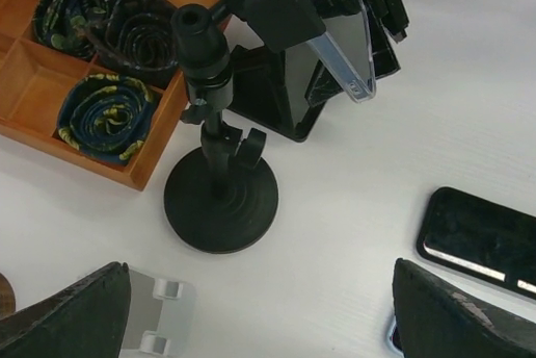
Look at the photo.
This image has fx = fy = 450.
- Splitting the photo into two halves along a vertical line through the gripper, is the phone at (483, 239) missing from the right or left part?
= left
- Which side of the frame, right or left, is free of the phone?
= left
